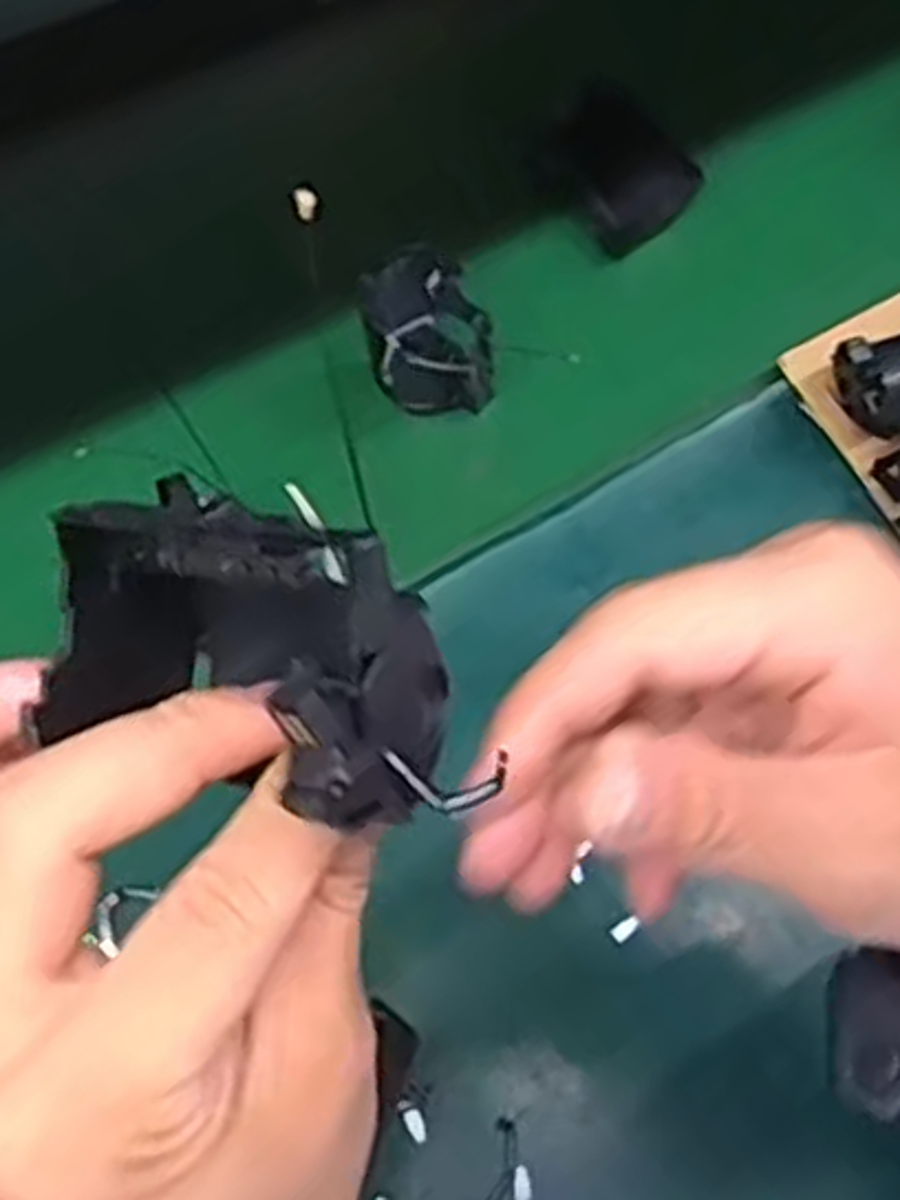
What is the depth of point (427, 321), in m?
0.54
